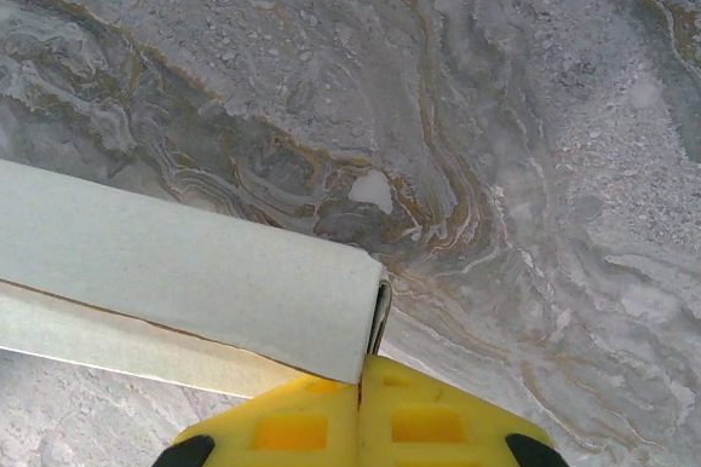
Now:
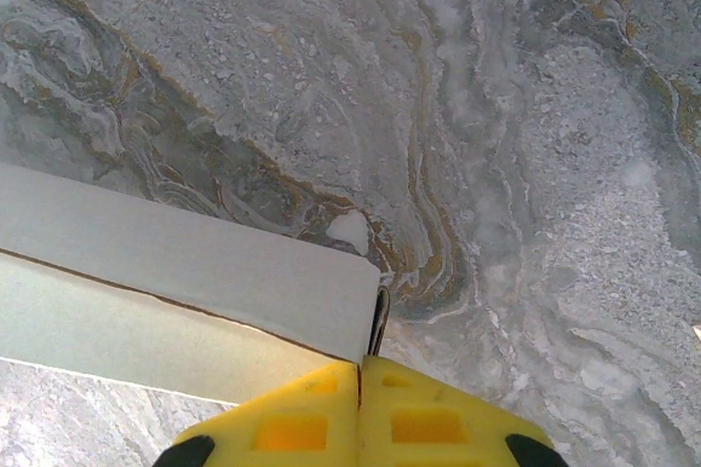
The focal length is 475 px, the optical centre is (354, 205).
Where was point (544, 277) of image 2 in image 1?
[570, 209]
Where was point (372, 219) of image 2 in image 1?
[392, 176]
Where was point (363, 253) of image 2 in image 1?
[388, 213]
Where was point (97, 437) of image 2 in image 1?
[135, 446]
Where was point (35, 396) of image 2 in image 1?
[66, 412]
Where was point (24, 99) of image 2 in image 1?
[31, 108]
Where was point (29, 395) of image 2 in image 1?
[59, 411]
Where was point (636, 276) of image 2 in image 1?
[660, 195]
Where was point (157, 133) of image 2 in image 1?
[168, 123]
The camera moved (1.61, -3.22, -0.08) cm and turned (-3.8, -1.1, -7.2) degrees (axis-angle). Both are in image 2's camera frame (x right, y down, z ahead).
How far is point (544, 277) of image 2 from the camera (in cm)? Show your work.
Match in image 1: (570, 209)
Lens distortion: small
Without the rotation = (570, 209) rotated by (3.8, 1.1, 7.2) degrees = (581, 205)
Shift in y = 205 − 277 = -72 px
Pixels from centre = 205 − 205 = 0 px
Depth = (focal length × move down − pixels from centre × move ahead) / shift = (475 × (-3.22) − 0 × (-0.08)) / (-72) = (-1529.5 − 0) / (-72) = -1529.5 / (-72) = 21.2 cm
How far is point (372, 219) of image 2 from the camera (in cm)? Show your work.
Match in image 1: (392, 176)
Lens distortion: small
Without the rotation = (392, 176) rotated by (3.8, 1.1, 7.2) degrees = (407, 150)
Shift in y = 150 − 219 = -69 px
Pixels from centre = 150 − 205 = -55 px
Depth = (focal length × move down − pixels from centre × move ahead) / shift = (475 × (-3.22) − (-55) × (-0.08)) / (-69) = (-1529.5 − 4.4) / (-69) = -1533.9 / (-69) = 22.2 cm
